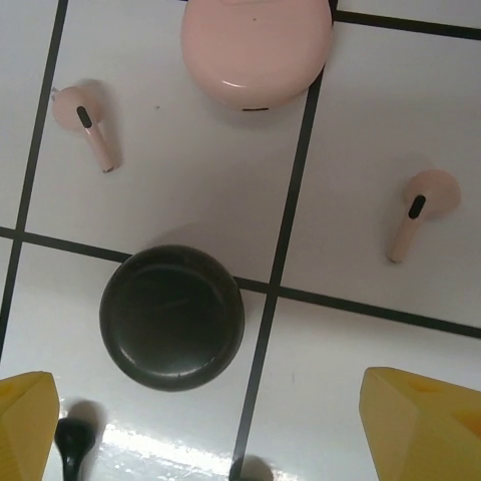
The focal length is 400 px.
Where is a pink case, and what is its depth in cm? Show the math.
Position in the image: (254, 52)
Edges: (183, 55), (327, 55)
Span in pixels = 327 − 183 = 144 px
Actual span ≈ 4.7 cm
Depth = focal length × actual span / span in pixels = 400 × 4.7 / 144 = 13.1 cm
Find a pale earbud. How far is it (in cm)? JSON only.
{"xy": [432, 194], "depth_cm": 12.7}
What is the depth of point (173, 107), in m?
0.146
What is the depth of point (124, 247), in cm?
14.9
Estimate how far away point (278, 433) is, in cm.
14.2
